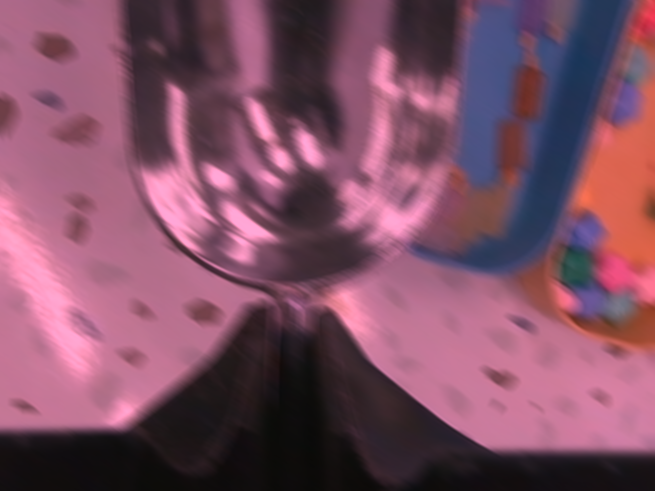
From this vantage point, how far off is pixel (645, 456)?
3.5 cm
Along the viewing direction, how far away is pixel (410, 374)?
37.3 cm
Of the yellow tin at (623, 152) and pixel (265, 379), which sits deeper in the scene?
The yellow tin at (623, 152)
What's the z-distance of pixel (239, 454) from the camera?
7.7 cm
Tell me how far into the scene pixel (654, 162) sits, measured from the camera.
38.5 cm
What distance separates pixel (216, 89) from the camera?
12.2 cm
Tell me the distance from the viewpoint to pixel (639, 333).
37.2 cm
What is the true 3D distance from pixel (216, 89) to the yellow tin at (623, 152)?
31.9 cm
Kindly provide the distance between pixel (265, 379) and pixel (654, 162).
34.6 cm
